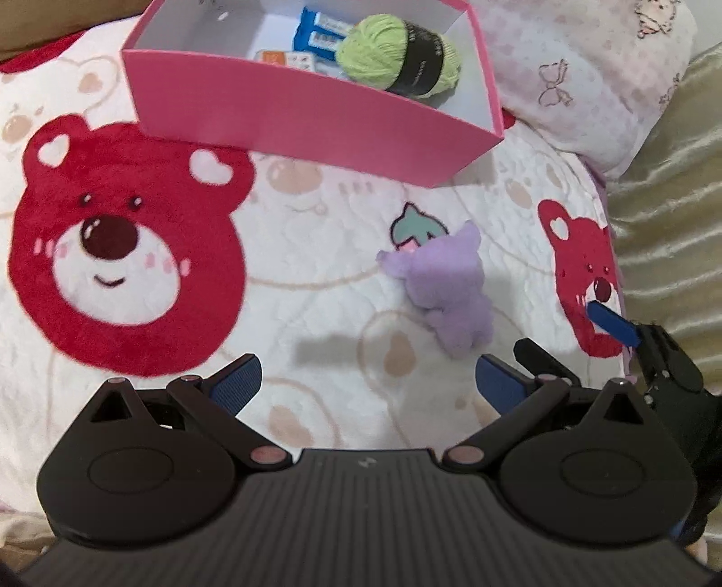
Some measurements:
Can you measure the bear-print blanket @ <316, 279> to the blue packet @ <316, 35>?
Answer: 24.6 centimeters
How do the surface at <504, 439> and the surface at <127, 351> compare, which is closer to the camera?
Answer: the surface at <504, 439>
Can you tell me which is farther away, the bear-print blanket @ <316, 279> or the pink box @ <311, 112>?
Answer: the bear-print blanket
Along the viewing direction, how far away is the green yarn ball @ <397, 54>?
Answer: 24.1 centimeters
